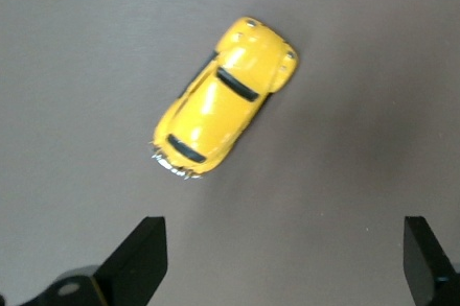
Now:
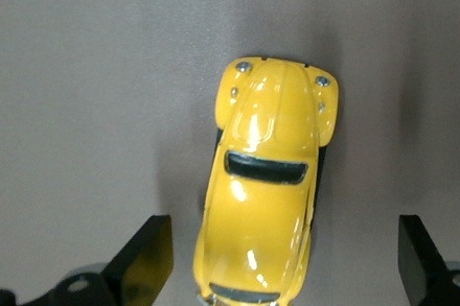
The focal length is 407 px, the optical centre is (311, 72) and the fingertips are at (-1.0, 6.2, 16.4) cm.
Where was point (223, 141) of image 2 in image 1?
[217, 59]
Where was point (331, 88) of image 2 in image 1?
[293, 61]
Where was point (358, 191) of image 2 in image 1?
[275, 130]
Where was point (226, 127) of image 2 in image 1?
[223, 52]
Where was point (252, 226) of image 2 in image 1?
[210, 113]
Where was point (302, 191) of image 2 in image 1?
[249, 109]
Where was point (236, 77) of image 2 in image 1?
[244, 27]
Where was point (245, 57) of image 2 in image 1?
[253, 18]
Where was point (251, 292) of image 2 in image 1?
[188, 148]
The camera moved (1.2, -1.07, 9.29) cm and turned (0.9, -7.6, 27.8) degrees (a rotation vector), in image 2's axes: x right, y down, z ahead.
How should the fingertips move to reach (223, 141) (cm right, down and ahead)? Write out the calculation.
Same point in image 1: (217, 59)
Lens distortion: small
Corrected for the turn = (217, 59) rotated by (-0.9, 7.6, -27.8) degrees = (277, 97)
Shift in x = 277 − 223 = 54 px
Pixels from centre = 277 − 311 = -34 px
Depth = (focal length × move right − pixels from centre × move ahead) ÷ shift = (407 × 1.2 − (-34) × 9.29) ÷ 54 = (488.4 − (-315.86)) ÷ 54 = 804.26 ÷ 54 = 14.9 cm
Right of the camera = (x − centre x) × depth ÷ focal length = (223 − 311) × 14.9 ÷ 407 = -3.2 cm
Down from the camera = (y − centre y) × depth ÷ focal length = (141 − 72) × 14.9 ÷ 407 = 2.5 cm
From the fingertips = (right, down, depth) − fingertips = (-3.2, 2.5, 14.9) − (-1.0, 6.2, 16.4) = (-2.2, -3.7, -1.5) cm
Between the fingers? no
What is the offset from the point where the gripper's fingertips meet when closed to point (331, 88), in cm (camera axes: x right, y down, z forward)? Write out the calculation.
Same point in image 1: (293, 61)
Lens distortion: small
Corrected for the turn = (293, 61) rotated by (-0.9, 7.6, -27.8) degrees = (343, 64)
Shift in y = 64 − 88 = -24 px
Pixels from centre = 64 − 72 = -8 px
Depth = (focal length × move down − pixels from centre × move ahead) ÷ shift = (407 × (-1.07) − (-8) × 9.29) ÷ (-24) = (-435.49 − (-74.32)) ÷ (-24) = -361.17 ÷ (-24) = 15.0 cm
Right of the camera = (x − centre x) × depth ÷ focal length = (331 − 311) × 15.0 ÷ 407 = 0.7 cm
Down from the camera = (y − centre y) × depth ÷ focal length = (88 − 72) × 15.0 ÷ 407 = 0.6 cm
From the fingertips = (right, down, depth) − fingertips = (0.7, 0.6, 15.0) − (-1.0, 6.2, 16.4) = (1.7, -5.6, -1.4) cm
Between the fingers? no
